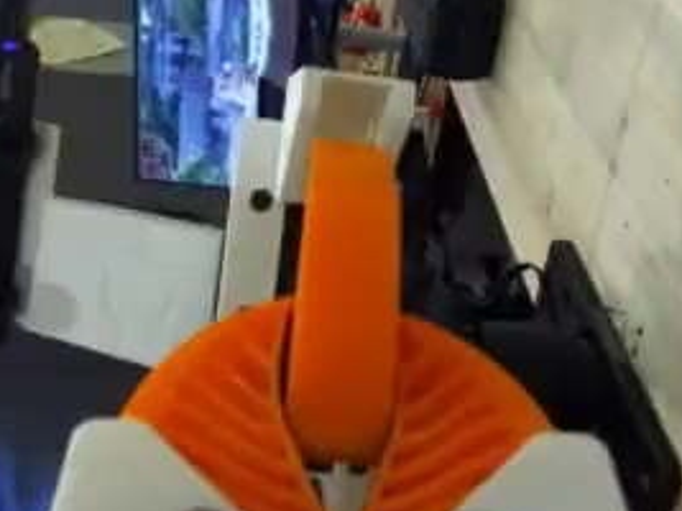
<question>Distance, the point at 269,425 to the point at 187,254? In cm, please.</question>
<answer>approx 22.6 centimeters</answer>
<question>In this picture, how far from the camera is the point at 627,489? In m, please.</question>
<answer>0.423 meters or so.</answer>
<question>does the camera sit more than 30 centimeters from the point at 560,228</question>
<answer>yes</answer>
